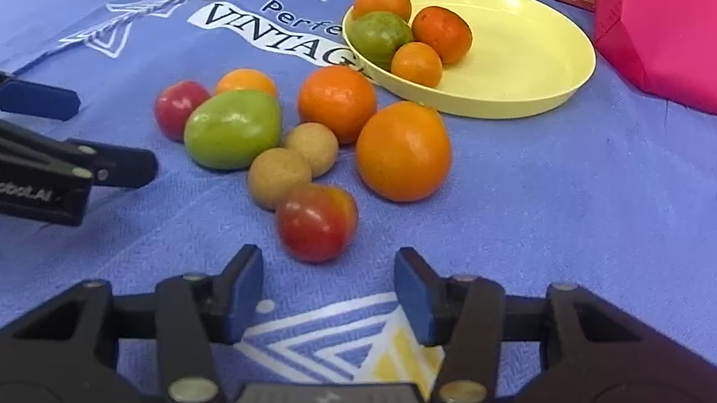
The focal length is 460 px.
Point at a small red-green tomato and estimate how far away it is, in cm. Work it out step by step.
Position in the image: (317, 221)
Endpoints: (276, 223), (358, 223)
Size in pixels = 358 − 276 = 82 px
True size ≈ 3.0 cm
Distance from the camera = focal length × true size / size in pixels = 460 × 3.0 / 82 = 16.8 cm
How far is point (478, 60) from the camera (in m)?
0.30
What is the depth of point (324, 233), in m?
0.16
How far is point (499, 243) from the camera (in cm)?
18.0
